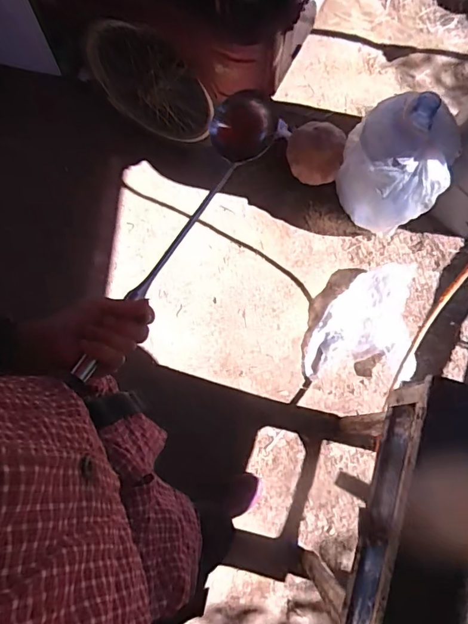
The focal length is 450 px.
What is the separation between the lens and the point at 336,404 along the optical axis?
140.1 centimetres

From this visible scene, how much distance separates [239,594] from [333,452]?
478mm

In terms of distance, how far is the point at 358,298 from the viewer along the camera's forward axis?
1436 millimetres

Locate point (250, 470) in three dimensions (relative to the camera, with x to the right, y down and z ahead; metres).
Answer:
(0.049, 0.470, 1.344)

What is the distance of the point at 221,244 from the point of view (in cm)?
153.1

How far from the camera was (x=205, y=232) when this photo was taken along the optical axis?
1.53 m

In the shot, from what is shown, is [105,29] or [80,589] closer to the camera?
[80,589]

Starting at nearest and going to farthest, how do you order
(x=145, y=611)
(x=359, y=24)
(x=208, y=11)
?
(x=145, y=611)
(x=208, y=11)
(x=359, y=24)

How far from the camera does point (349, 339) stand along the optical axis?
4.666ft

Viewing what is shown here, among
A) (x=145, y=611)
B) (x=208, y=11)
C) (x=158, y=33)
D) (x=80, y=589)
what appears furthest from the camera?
(x=158, y=33)

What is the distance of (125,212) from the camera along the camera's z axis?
154.8cm

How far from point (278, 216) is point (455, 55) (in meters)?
1.00

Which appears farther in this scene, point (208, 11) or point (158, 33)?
point (158, 33)

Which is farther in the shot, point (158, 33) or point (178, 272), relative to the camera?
point (178, 272)

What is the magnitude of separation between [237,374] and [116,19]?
104.1cm

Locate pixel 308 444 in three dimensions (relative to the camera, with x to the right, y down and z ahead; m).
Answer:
(0.227, 0.402, 1.371)

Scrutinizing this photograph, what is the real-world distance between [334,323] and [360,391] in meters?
0.22

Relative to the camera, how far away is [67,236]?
155.8cm

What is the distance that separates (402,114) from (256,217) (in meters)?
0.55

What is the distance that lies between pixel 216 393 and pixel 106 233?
66.7 cm

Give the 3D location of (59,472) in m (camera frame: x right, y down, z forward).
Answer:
(-0.100, 0.092, 0.259)

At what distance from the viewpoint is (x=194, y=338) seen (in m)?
1.45

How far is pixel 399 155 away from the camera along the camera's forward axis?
3.889ft
